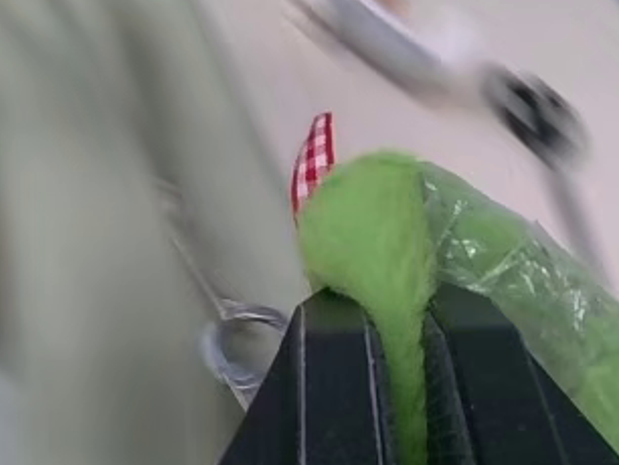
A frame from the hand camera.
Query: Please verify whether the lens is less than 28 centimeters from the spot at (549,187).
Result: no
